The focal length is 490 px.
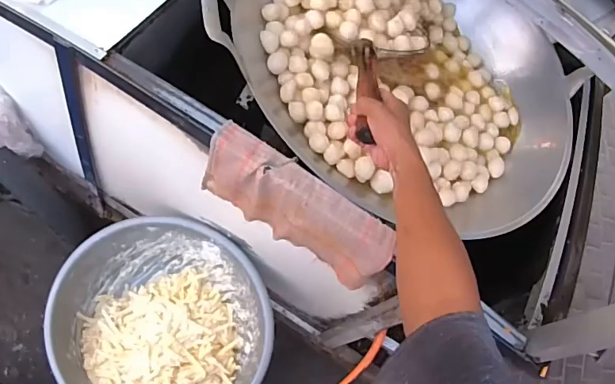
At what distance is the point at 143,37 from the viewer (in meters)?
0.723

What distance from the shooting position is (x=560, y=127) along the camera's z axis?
88.1 centimetres

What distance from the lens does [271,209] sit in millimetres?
708

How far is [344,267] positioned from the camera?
72.4 centimetres

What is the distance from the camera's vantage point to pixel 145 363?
0.877 metres

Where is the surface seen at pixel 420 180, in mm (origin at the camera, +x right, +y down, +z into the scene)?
(132, -14, 558)

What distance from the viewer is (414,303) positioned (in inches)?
18.03

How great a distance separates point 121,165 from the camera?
98.2cm

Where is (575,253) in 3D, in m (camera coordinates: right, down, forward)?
(0.482, 0.095, 0.765)

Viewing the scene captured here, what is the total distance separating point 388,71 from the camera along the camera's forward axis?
3.056 feet

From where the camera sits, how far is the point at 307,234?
71.5cm

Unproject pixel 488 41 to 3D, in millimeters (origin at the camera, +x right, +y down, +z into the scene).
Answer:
(416, -336, 1003)
